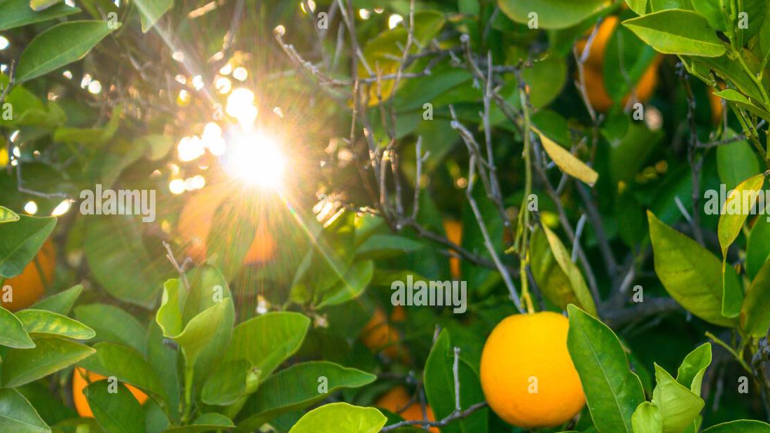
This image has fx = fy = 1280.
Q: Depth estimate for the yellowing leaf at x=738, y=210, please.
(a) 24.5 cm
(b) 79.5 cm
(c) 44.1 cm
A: b
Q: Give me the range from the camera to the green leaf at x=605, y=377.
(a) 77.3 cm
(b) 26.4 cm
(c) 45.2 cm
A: a
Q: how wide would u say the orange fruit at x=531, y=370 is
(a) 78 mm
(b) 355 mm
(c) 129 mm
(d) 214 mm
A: a
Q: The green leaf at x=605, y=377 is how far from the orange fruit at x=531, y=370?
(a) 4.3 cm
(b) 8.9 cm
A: b
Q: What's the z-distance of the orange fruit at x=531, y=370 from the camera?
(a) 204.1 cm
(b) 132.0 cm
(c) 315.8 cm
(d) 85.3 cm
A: d
